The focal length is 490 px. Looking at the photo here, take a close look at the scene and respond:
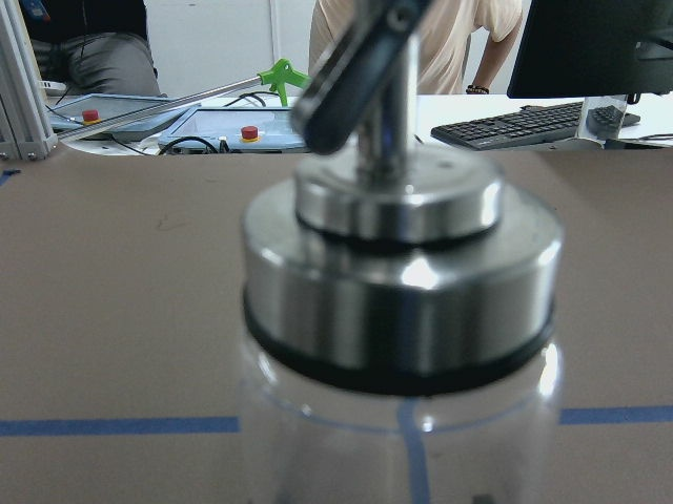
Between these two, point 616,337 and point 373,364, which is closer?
point 373,364

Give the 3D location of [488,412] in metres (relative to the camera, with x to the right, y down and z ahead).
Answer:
(0.081, 0.087, 0.260)

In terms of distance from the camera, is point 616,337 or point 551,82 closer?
point 616,337

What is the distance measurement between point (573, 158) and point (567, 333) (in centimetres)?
33.9

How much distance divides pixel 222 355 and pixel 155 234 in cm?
17.5

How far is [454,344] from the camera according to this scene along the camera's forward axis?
25.3 cm

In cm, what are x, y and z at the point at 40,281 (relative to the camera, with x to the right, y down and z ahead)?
(-22.3, 2.4, 36.4)

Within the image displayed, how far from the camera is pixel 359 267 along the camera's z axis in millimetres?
235

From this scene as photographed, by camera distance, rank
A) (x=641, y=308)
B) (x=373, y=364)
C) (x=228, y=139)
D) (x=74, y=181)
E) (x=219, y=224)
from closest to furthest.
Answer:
(x=373, y=364) → (x=641, y=308) → (x=219, y=224) → (x=74, y=181) → (x=228, y=139)

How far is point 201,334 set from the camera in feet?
1.035

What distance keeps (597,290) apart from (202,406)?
0.286 metres

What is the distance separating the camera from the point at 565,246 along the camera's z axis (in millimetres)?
411

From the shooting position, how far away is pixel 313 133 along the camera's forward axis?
19.2 cm

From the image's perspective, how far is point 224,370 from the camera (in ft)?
0.946

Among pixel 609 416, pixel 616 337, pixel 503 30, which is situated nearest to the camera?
pixel 609 416

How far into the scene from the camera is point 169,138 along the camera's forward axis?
0.871 metres

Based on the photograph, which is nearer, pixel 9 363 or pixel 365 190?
pixel 365 190

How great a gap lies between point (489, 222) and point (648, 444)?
0.469 ft

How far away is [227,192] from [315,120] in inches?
12.83

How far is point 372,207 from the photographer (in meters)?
0.241

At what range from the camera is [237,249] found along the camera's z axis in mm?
405

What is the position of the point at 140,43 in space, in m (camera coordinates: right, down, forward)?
(-0.594, -0.623, 1.460)

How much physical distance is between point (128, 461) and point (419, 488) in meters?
0.140
